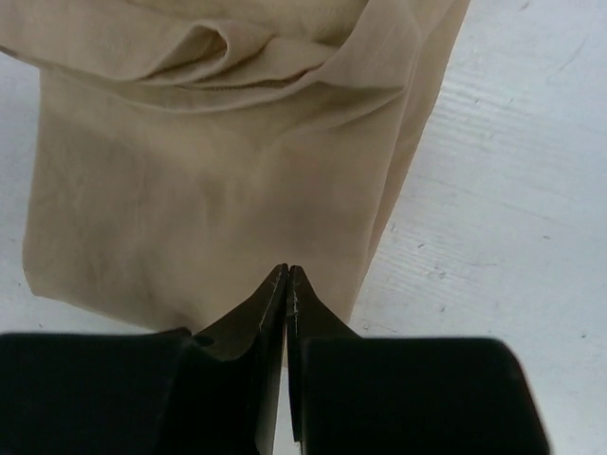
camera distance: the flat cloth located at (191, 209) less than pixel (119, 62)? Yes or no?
no
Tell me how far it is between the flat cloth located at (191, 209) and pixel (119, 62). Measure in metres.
approx. 0.078 metres
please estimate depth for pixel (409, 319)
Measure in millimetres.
approx. 228 millimetres
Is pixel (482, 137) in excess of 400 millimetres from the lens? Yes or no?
no
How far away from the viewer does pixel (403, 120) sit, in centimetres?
approx. 17.8 centimetres
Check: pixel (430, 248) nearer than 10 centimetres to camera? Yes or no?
no
